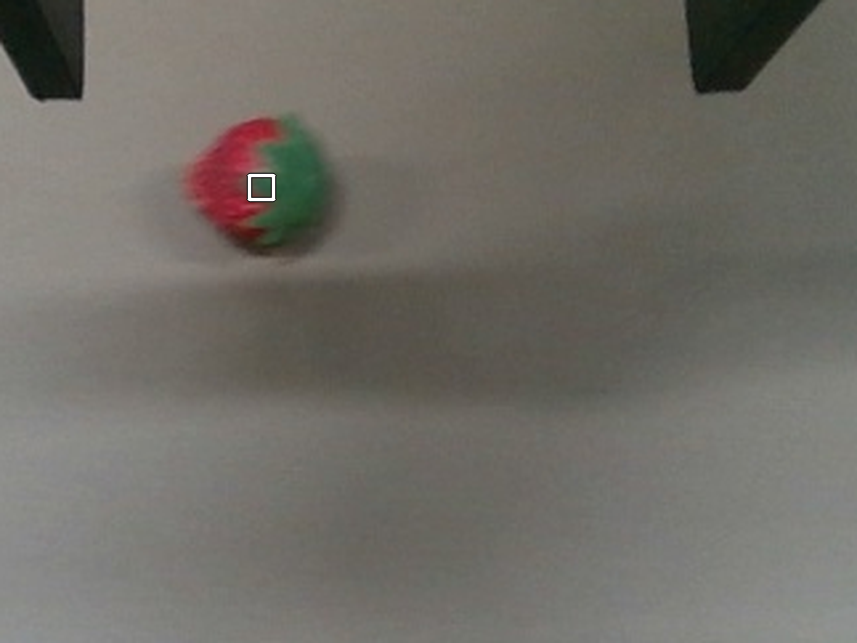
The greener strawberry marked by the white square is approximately 1.5 inches in width.
